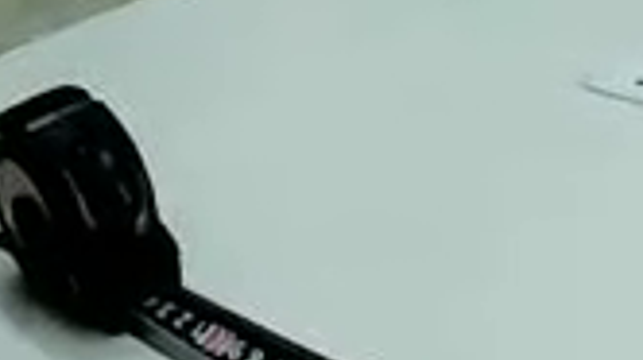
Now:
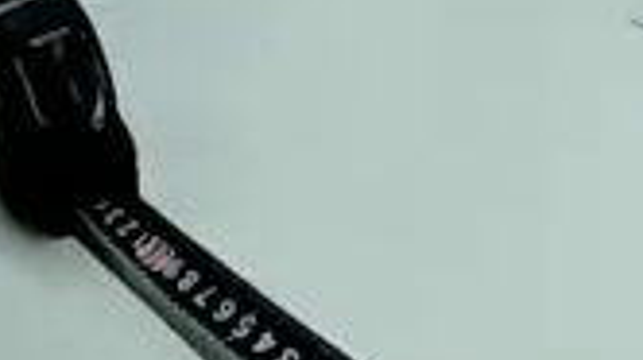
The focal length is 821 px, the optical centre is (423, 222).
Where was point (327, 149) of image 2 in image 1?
[346, 231]
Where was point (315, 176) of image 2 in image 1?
[342, 255]
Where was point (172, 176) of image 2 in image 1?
[207, 269]
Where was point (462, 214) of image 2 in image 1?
[484, 273]
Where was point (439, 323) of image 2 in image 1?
out of view
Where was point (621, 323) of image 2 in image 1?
out of view
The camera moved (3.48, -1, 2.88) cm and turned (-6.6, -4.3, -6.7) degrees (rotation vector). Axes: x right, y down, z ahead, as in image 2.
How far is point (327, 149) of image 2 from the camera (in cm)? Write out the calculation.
Same point in image 1: (346, 231)
Lens distortion: small
Without the rotation = (346, 231) rotated by (6.6, 4.3, 6.7) degrees = (413, 131)
Shift in x = 413 − 327 = 86 px
Pixels from centre = 413 − 423 = -10 px
Depth = (focal length × move right − pixels from centre × move ahead) / shift = (821 × 3.48 − (-10) × 2.88) / 86 = (2857.08 − (-28.8)) / 86 = 2885.88 / 86 = 33.6 cm
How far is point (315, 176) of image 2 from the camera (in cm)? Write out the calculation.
Same point in image 1: (342, 255)
Lens distortion: small
Without the rotation = (342, 255) rotated by (6.6, 4.3, 6.7) degrees = (406, 154)
Shift in x = 406 − 315 = 91 px
Pixels from centre = 406 − 423 = -17 px
Depth = (focal length × move right − pixels from centre × move ahead) / shift = (821 × 3.48 − (-17) × 2.88) / 91 = (2857.08 − (-48.96)) / 91 = 2906.04 / 91 = 31.9 cm
